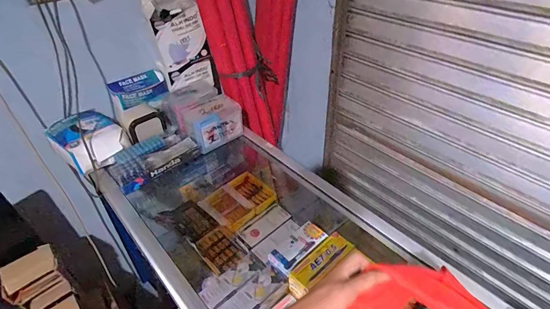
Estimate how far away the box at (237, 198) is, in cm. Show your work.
Edges: (214, 219), (264, 183)
Real size ≈ 17.0 cm
Apparent size = √((264 − 214)² + (219 − 183)²) = 62 px
Focal length ≈ 330 px
Distance = focal length × real size / apparent size = 330 × 17.0 / 62 = 90.5 cm
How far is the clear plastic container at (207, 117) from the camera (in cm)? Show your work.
Edges: (177, 89), (230, 141)
Real size ≈ 18.6 cm
Apparent size = √((230 − 177)² + (141 − 89)²) = 74 px
Distance = focal length × real size / apparent size = 330 × 18.6 / 74 = 82.9 cm
